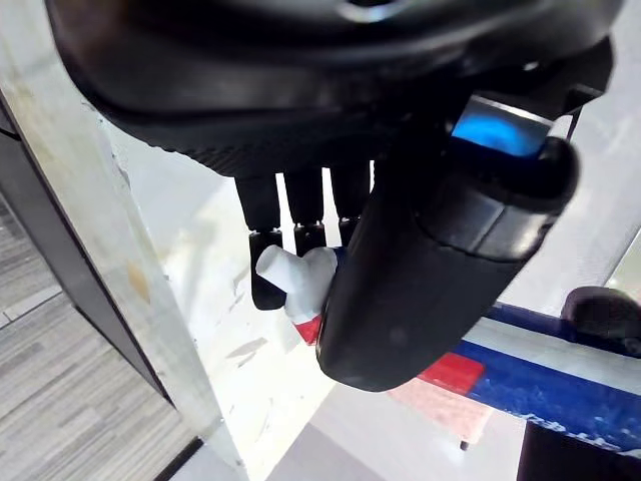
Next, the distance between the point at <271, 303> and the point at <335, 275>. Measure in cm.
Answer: 3.6 centimetres
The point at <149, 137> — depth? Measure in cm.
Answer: 6.7 centimetres
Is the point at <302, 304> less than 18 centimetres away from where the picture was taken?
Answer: Yes
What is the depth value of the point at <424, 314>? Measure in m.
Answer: 0.061 metres
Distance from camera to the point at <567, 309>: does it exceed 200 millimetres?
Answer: No
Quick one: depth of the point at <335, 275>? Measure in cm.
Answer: 9.1 centimetres
